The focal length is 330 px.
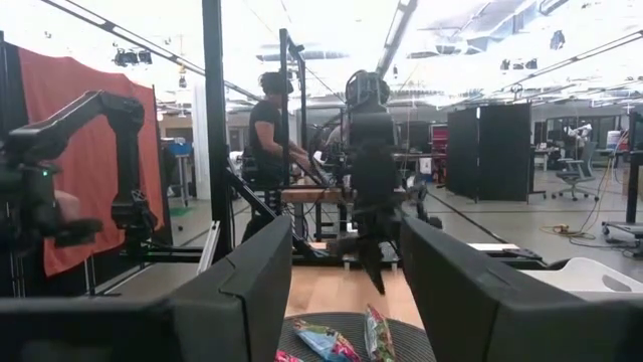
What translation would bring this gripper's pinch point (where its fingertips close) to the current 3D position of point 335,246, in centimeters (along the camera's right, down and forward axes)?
(1.0, 8.0, 35.8)

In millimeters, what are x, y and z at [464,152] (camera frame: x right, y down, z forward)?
(2419, -446, 5420)

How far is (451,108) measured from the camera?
5.398m

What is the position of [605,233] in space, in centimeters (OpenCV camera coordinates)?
(317.6, 61.4, 356.8)

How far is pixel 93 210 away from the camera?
240.4 cm

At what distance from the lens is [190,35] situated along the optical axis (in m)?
4.374

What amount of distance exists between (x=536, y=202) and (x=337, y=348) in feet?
19.371

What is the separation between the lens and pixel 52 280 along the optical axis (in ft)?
6.768

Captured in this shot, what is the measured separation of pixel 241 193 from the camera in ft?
2.580

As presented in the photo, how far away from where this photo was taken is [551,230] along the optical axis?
3.828 metres

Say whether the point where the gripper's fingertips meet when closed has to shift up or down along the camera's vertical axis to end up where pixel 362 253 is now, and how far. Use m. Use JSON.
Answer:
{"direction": "down", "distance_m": 0.091}

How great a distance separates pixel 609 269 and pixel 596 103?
236.22 inches

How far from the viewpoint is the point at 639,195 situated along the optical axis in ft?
11.996

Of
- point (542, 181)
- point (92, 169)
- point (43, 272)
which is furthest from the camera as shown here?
point (542, 181)

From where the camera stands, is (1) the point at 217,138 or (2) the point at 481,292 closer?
(2) the point at 481,292

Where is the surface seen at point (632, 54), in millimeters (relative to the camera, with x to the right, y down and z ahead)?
(4429, -1759, 4557)

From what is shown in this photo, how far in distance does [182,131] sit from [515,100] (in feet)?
17.119

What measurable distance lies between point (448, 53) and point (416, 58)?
0.494 m

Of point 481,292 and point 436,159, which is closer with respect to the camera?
point 481,292

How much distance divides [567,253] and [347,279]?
340.3 centimetres

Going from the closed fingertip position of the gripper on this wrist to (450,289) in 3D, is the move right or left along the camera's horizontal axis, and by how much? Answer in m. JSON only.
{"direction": "right", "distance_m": 0.020}

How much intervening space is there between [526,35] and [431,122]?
6.150 feet

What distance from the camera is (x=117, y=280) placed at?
2694 mm

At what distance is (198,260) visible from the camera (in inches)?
32.23

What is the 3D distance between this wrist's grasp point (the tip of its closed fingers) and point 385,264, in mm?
678

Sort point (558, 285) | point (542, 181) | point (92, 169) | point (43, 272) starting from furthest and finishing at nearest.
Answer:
point (542, 181) > point (92, 169) > point (43, 272) > point (558, 285)
